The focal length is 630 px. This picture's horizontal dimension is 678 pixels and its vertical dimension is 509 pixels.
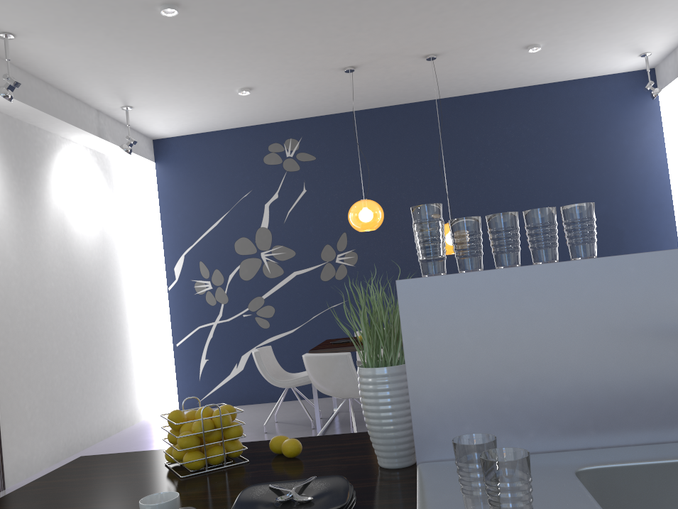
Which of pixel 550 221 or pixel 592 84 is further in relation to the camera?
pixel 592 84

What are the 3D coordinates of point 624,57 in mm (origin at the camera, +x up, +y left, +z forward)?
(2172, -3141, 6923)

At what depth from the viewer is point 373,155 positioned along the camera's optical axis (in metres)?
7.81

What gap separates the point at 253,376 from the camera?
7.88 metres

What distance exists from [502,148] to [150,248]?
15.5 ft

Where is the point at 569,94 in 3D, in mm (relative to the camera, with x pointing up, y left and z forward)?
(1917, -2761, 7552)

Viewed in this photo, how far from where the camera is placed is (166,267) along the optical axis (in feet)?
26.5

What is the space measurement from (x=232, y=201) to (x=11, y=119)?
2833 mm

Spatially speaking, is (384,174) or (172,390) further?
(172,390)

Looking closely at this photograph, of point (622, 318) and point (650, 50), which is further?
point (650, 50)

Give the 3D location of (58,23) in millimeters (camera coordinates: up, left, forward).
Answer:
(1720, 2091, 4734)

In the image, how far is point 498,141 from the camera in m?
7.63

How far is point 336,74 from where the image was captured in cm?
647

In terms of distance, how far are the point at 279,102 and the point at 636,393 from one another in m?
6.38

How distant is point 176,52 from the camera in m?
5.50

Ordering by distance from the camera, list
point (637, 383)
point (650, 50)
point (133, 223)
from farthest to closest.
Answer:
point (133, 223), point (650, 50), point (637, 383)

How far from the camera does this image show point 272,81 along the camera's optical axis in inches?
255

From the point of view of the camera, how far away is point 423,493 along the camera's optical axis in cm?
113

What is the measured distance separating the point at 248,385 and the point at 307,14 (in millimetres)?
4644

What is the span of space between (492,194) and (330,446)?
6.25 meters

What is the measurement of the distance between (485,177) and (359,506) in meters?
6.75

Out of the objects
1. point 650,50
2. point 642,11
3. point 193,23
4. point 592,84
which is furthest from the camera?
point 592,84

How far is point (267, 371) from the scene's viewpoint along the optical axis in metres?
6.11
